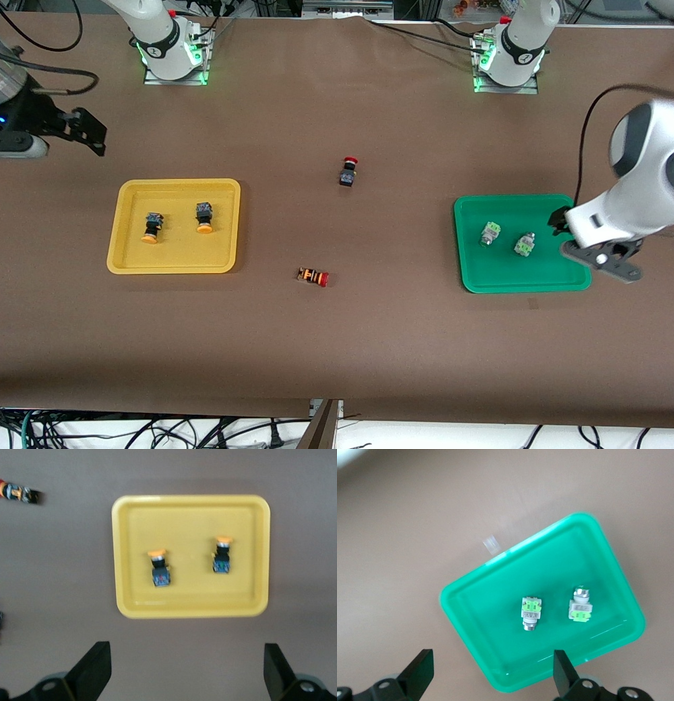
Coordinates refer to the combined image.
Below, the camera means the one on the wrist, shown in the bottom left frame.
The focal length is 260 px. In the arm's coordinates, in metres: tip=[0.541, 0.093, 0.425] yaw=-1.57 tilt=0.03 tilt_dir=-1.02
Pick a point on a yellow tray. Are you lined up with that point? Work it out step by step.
Yellow tray: pixel (193, 609)
Spot straight below the gripper: (196, 562)
Offset right in the image: about -0.009 m
Offset up in the image: about -0.104 m
Image right, in the arm's axes = (cos(yaw), sin(yaw)) = (cos(-1.57), sin(-1.57)) = (0.001, -1.000)
Image up, in the arm's axes = (-sin(yaw), cos(yaw)) = (1.000, 0.001)
Move = offset right * image right + offset up * image up = -0.009 * (0.001, -1.000) + (-0.104) * (1.000, 0.001) = (-0.104, 0.009) m
New position = tip + move = (0.541, 0.093) + (-0.104, 0.009) = (0.437, 0.102) m
Length of the move = sqrt((-0.104)^2 + 0.009^2) = 0.104 m
Lined up (within 0.02 m)? 0.104 >= 0.02, so no
